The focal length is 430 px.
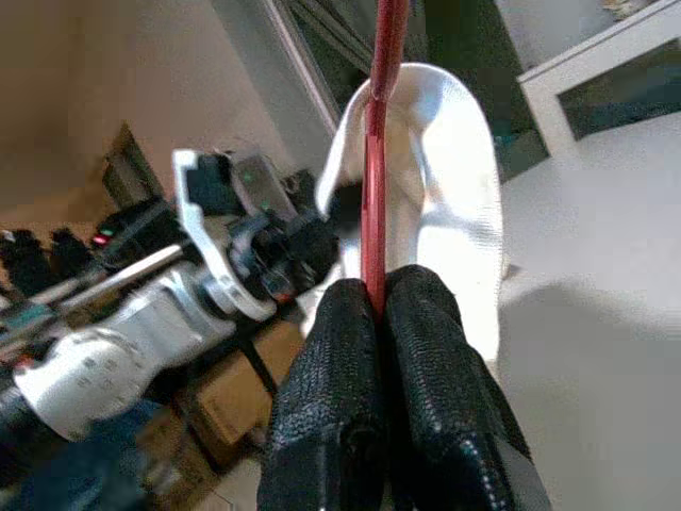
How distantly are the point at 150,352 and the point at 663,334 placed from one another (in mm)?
339

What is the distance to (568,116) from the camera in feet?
3.375

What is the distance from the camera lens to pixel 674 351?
0.793 ft

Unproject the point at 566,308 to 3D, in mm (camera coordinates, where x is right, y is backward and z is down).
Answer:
(182, -342, 47)

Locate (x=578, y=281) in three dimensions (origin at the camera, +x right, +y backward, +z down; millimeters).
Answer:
(209, -373, 28)

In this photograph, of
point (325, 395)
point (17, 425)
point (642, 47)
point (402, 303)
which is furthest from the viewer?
point (642, 47)

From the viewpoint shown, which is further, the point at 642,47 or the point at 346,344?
the point at 642,47

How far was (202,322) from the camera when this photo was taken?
0.311 metres

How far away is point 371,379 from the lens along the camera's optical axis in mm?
61

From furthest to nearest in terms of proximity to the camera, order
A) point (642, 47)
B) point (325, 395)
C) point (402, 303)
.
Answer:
1. point (642, 47)
2. point (402, 303)
3. point (325, 395)

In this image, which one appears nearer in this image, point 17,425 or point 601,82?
point 17,425

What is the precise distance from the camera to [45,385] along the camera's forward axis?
281 mm

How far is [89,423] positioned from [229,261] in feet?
0.489

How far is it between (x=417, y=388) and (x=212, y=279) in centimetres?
26.6

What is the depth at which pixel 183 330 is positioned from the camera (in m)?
0.313

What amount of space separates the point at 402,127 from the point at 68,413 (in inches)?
11.31

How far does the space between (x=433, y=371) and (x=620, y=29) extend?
114.1 centimetres

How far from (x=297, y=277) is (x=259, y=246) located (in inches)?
1.36

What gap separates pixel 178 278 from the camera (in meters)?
0.315

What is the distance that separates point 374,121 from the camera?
0.292 feet

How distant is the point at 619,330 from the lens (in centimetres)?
28.4

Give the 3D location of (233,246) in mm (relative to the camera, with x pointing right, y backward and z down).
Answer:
(-75, -302, -3)

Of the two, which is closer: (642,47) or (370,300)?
(370,300)
